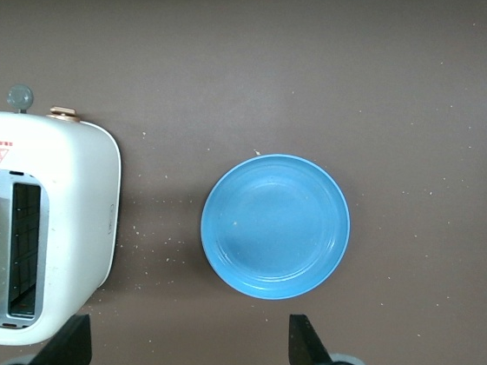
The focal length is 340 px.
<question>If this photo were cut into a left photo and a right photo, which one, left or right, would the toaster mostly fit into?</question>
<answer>left</answer>
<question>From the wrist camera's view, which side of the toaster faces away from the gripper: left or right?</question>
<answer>left</answer>
